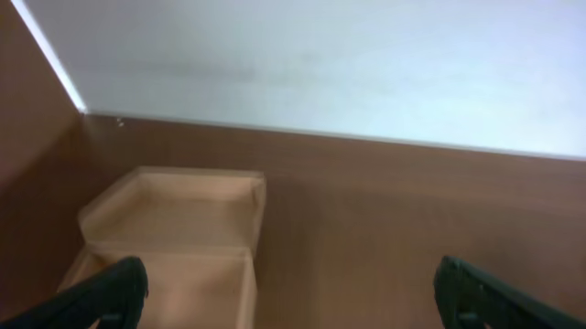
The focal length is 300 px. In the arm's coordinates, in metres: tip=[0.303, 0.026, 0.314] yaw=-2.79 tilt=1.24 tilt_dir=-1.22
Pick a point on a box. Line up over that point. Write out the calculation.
Box: pixel (176, 217)
Spot straight below the gripper: below the picture
Offset right in the picture ≈ -0.176 m
Offset up in the picture ≈ 0.221 m
Picture right, in the arm's axes = (cos(yaw), sin(yaw)) = (cos(-2.79), sin(-2.79)) = (-0.939, -0.344)
Picture up, in the arm's axes = (-sin(yaw), cos(yaw)) = (0.344, -0.939)
Move = offset right * picture right + offset up * picture up = -0.176 * (-0.939, -0.344) + 0.221 * (0.344, -0.939) = (0.241, -0.147) m
Goal = tip + move = (0.303, 0.026) + (0.241, -0.147) = (0.544, -0.121) m
Distance to move = sqrt(0.241^2 + (-0.147)^2) = 0.282 m
Lined up already (within 0.02 m)? 0.282 >= 0.02, so no
